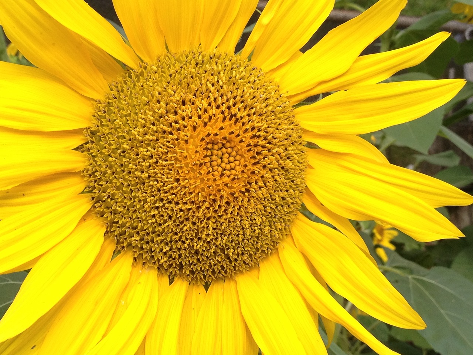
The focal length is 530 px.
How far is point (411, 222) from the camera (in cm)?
27.3
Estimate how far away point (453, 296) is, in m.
0.371
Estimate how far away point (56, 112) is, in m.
0.243
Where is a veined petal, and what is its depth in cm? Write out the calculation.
Position in the image: (376, 106)
Edge pixels: (300, 121), (464, 83)
Apparent size = sqrt((464 - 300)**2 + (121 - 83)**2) = 168 px
Physical size ~ 8.9 cm
Distance from the camera = focal length * physical size / apparent size = 530 * 8.9 / 168 = 28.1 cm
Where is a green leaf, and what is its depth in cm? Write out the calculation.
Position in the image: (417, 131)
Edge pixels: (396, 140), (441, 122)
Apparent size = sqrt((441 - 396)**2 + (140 - 122)**2) = 48 px
Physical size ~ 3.0 cm
Distance from the camera = focal length * physical size / apparent size = 530 * 3.0 / 48 = 33.1 cm
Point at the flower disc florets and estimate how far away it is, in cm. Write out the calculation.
Position in the image: (195, 164)
Edge pixels: (159, 57), (233, 273)
Apparent size = sqrt((233 - 159)**2 + (273 - 57)**2) = 228 px
Physical size ~ 11.3 cm
Distance from the camera = focal length * physical size / apparent size = 530 * 11.3 / 228 = 26.3 cm
